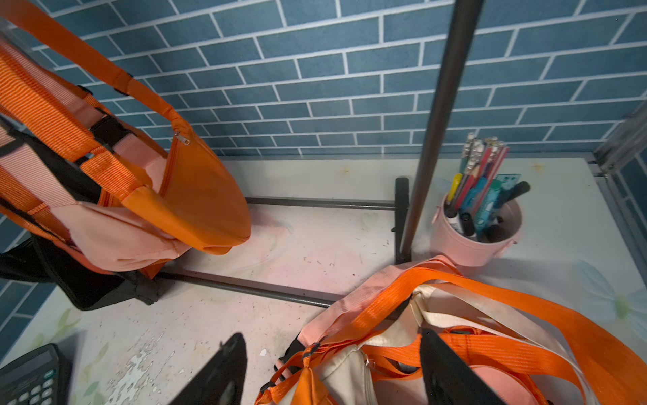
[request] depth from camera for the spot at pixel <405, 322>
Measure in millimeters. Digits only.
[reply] 308
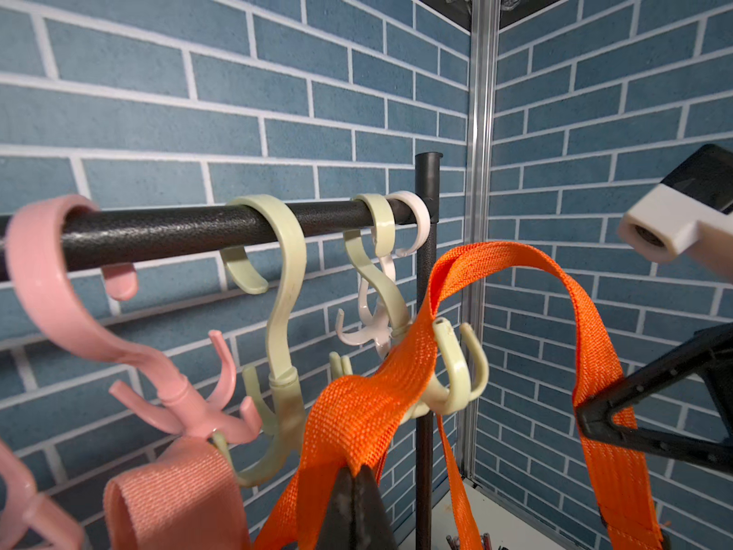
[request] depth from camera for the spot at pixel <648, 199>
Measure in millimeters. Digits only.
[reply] 158
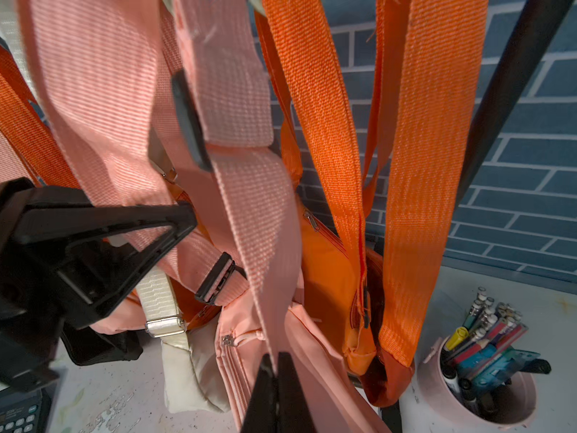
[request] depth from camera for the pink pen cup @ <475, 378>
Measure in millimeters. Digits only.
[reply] 307
